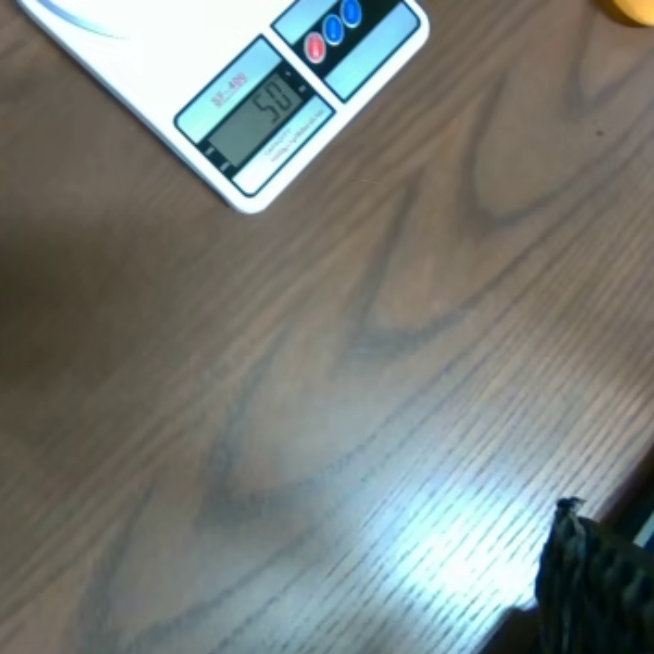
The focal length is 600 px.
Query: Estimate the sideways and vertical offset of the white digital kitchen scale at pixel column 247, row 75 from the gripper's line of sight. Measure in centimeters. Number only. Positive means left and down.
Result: 0.9, -5.6
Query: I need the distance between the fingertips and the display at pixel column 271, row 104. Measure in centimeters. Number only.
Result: 26.1
